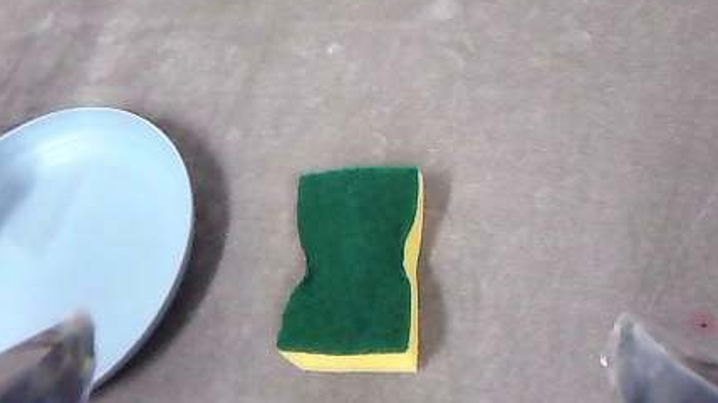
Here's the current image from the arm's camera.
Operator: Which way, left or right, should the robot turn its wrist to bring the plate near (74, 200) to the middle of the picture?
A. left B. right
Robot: A
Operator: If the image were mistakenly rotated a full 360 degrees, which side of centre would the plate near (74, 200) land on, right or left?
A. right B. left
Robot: B
